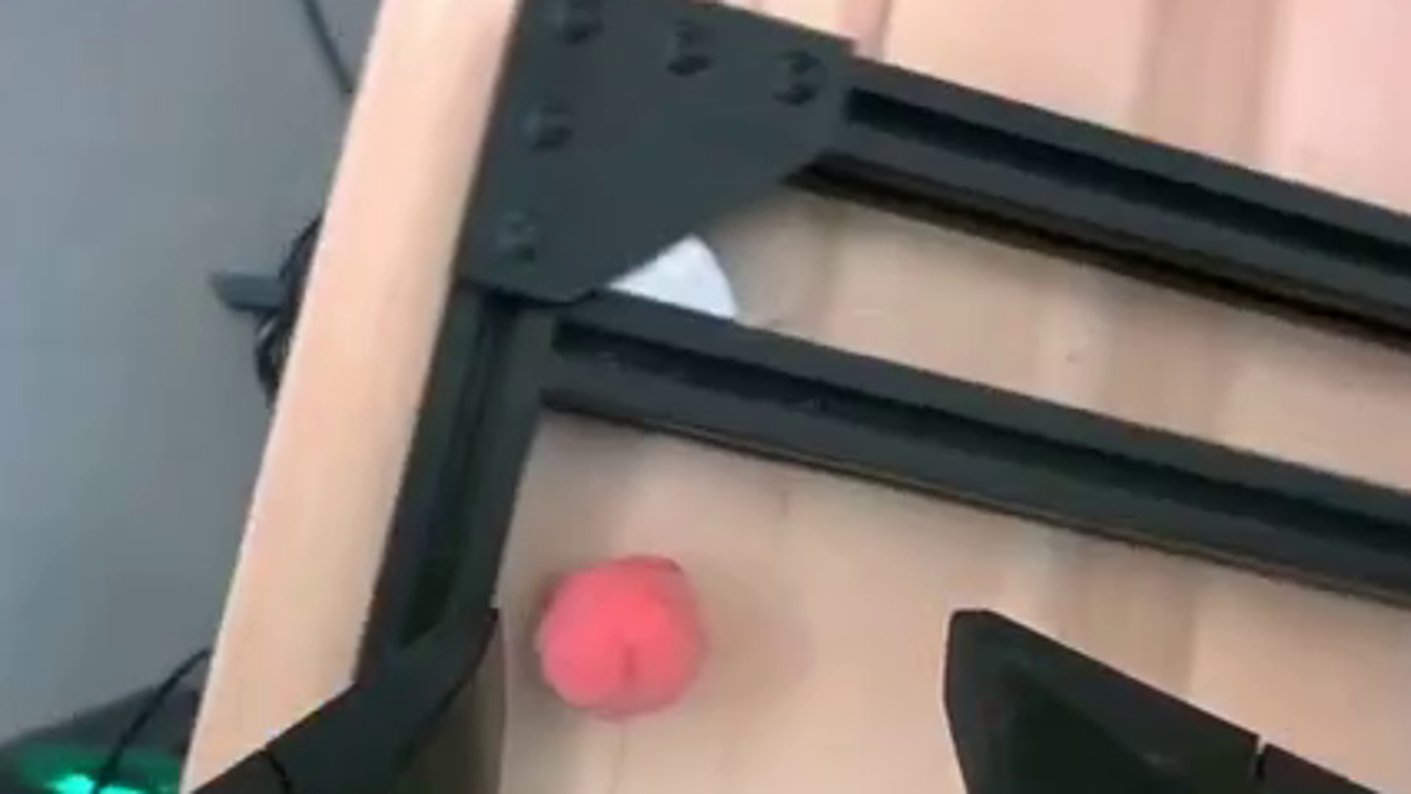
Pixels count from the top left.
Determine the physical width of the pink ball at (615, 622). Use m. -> 0.028 m
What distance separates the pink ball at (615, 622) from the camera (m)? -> 0.184 m
